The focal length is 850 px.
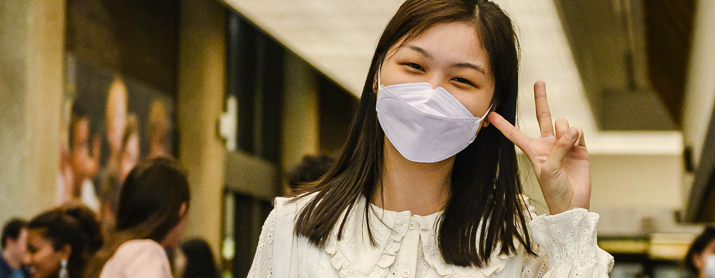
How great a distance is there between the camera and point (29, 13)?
7780 mm

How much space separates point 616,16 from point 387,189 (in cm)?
1159

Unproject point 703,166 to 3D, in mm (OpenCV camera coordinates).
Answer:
(3763, 305, 9277)

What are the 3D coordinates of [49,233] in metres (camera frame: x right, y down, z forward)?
(-1.51, 0.46, 4.12)

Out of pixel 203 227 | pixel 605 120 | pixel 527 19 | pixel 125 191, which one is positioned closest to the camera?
pixel 125 191

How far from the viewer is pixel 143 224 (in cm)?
322

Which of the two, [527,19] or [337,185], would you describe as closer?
[337,185]

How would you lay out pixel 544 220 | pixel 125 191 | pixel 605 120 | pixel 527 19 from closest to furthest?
pixel 544 220
pixel 125 191
pixel 527 19
pixel 605 120

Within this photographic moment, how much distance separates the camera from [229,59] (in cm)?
1377

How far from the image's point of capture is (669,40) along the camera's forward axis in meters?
11.6

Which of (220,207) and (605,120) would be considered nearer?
(220,207)

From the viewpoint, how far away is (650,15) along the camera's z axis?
36.5 ft

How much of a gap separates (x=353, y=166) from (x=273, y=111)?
14.0 metres

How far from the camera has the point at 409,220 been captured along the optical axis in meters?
1.85

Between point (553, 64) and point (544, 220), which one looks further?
point (553, 64)

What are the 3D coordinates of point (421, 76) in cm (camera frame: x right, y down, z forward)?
(14, -13, 181)

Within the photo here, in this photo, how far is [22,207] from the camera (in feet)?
24.9

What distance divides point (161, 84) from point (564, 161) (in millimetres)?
10324

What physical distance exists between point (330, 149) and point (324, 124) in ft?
2.56

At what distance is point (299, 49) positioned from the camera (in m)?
12.1

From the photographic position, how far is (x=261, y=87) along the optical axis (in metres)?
15.3

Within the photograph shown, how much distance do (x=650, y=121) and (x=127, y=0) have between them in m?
13.6

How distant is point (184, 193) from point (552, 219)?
6.50 ft
